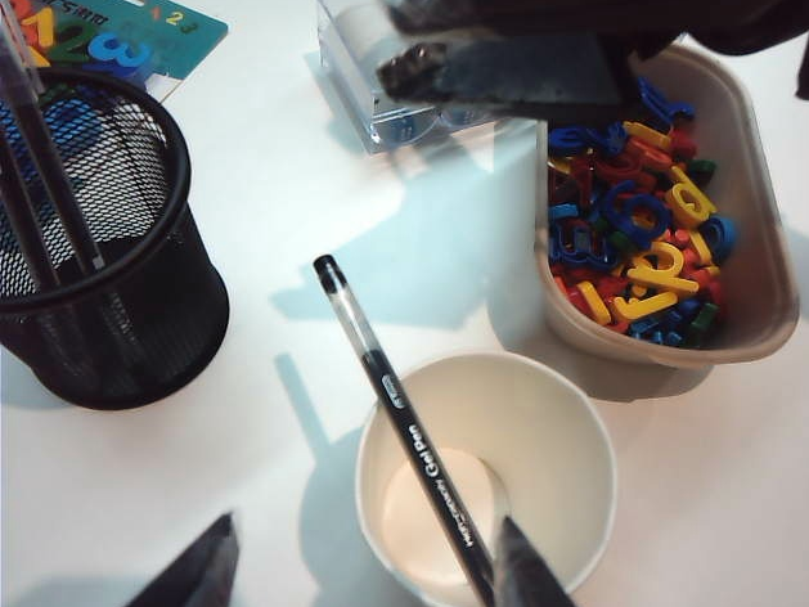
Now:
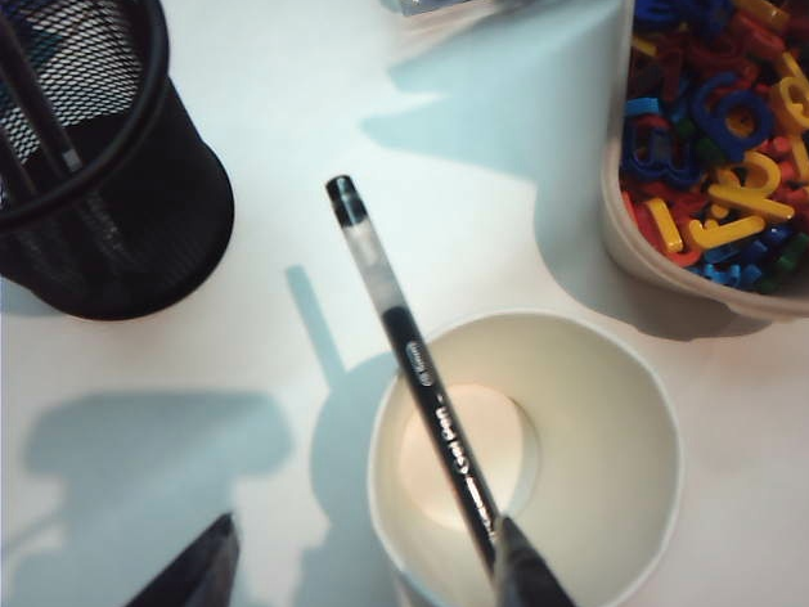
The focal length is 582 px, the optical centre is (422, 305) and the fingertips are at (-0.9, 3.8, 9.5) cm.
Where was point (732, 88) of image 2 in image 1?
[634, 193]
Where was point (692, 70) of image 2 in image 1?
[601, 182]
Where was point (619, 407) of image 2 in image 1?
[563, 433]
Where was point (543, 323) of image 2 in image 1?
[496, 364]
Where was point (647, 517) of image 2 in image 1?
[593, 518]
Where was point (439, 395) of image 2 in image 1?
[410, 416]
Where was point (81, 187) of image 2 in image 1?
[106, 279]
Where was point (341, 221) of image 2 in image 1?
[326, 289]
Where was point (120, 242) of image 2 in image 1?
[134, 335]
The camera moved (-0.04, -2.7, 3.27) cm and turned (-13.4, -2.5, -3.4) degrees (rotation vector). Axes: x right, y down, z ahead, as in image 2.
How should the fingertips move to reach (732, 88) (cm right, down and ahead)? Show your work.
Match in image 1: (634, 193)
Lens distortion: small
Corrected for the turn = (634, 193) rotated by (13.4, 2.5, 3.4) degrees = (692, 54)
Shift in x = 692 - 732 = -40 px
Pixels from centre = 692 - 422 = 270 px
Depth = (focal length * move right - pixels from centre * move ahead) / shift = (582 * (-0.04) - 270 * 3.27) / (-40) = (-23.28 - 882.9) / (-40) = -906.18 / (-40) = 22.7 cm
Right of the camera = (x - centre x) * depth / focal length = (732 - 422) * 22.7 / 582 = 12.1 cm
Down from the camera = (y - centre y) * depth / focal length = (88 - 305) * 22.7 / 582 = -8.5 cm
Offset = (right, down, depth) - fingertips = (12.1, -8.5, 22.7) - (-0.9, 3.8, 9.5) = (13.0, -12.3, 13.2) cm
Between the fingers? no
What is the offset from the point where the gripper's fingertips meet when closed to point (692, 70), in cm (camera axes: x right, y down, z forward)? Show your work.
Match in image 1: (601, 182)
Lens distortion: small
Corrected for the turn = (601, 182) rotated by (13.4, 2.5, 3.4) degrees = (657, 39)
Shift in x = 657 - 692 = -35 px
Pixels from centre = 657 - 422 = 235 px
Depth = (focal length * move right - pixels from centre * move ahead) / shift = (582 * (-0.04) - 235 * 3.27) / (-35) = (-23.28 - 768.45) / (-35) = -791.73 / (-35) = 22.6 cm
Right of the camera = (x - centre x) * depth / focal length = (692 - 422) * 22.6 / 582 = 10.5 cm
Down from the camera = (y - centre y) * depth / focal length = (70 - 305) * 22.6 / 582 = -9.1 cm
Offset = (right, down, depth) - fingertips = (10.5, -9.1, 22.6) - (-0.9, 3.8, 9.5) = (11.4, -12.9, 13.1) cm
Between the fingers? no
